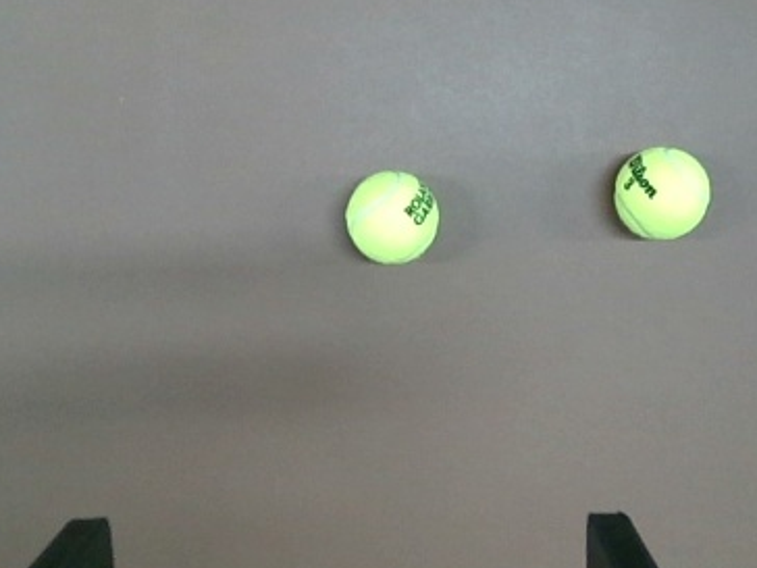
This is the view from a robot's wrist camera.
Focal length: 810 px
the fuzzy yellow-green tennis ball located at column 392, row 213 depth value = 55.9cm.
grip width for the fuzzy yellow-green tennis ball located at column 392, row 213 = 6.5cm.
